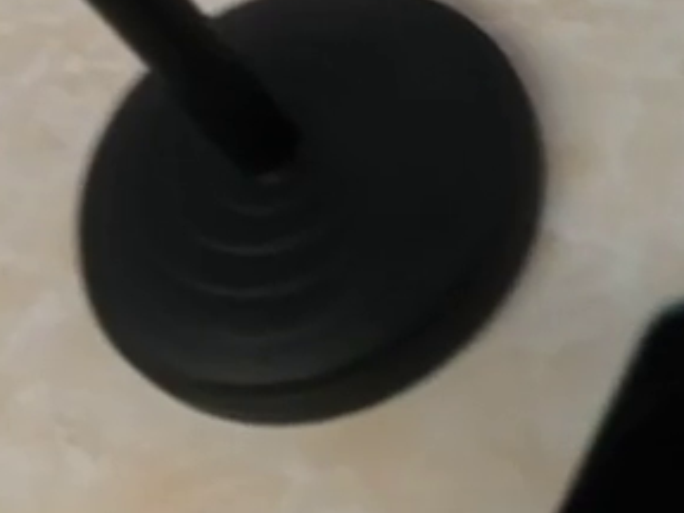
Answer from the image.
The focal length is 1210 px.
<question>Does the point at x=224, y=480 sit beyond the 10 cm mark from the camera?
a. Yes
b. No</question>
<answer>a. Yes</answer>
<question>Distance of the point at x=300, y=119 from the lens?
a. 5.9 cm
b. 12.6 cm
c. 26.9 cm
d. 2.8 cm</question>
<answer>c. 26.9 cm</answer>
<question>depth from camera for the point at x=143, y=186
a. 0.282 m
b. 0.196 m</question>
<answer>a. 0.282 m</answer>
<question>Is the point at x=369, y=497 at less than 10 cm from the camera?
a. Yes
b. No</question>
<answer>b. No</answer>
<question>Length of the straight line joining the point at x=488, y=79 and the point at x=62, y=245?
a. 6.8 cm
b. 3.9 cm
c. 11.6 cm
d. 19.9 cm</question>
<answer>c. 11.6 cm</answer>
